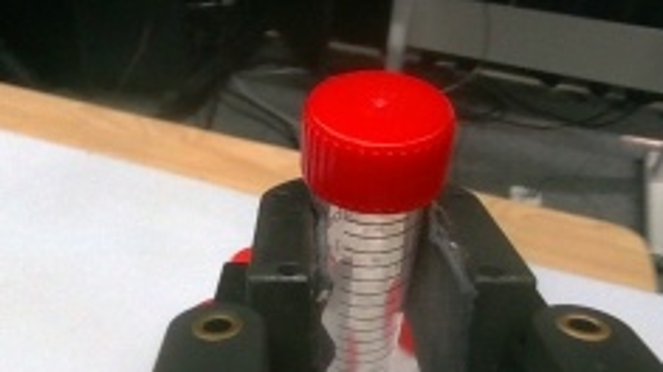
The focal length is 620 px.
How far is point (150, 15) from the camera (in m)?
1.533
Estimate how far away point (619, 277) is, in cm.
39.8
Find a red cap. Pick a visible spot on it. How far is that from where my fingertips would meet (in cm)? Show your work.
Where the fingertips would meet: at (352, 234), depth ≈ 11.2 cm
Red cap: at (376, 136), depth ≈ 7.5 cm
Ahead = object depth - fingertip depth = 7.5 - 11.2 = -3.7 cm
Right of the fingertips ≈ 0.0 cm
Down from the fingertips ≈ -1.4 cm
Total distance = √(ahead² + right² + down²) = √((-3.7)² + 0.0² + (-1.4)²) = 4.0 cm
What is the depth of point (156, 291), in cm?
34.2
